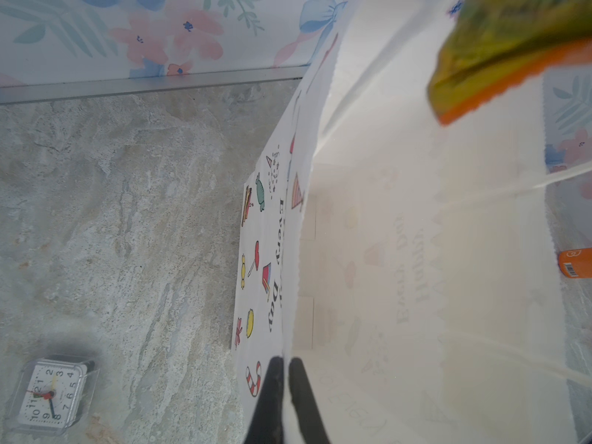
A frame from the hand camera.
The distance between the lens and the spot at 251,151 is 38.9 centimeters.
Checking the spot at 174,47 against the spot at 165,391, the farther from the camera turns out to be the spot at 174,47.
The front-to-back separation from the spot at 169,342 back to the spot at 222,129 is 8.6 centimeters.
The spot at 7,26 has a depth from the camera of 27.6 centimeters.
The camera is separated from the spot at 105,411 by 26.6 centimeters.
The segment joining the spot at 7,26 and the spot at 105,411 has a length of 41.9 centimeters.
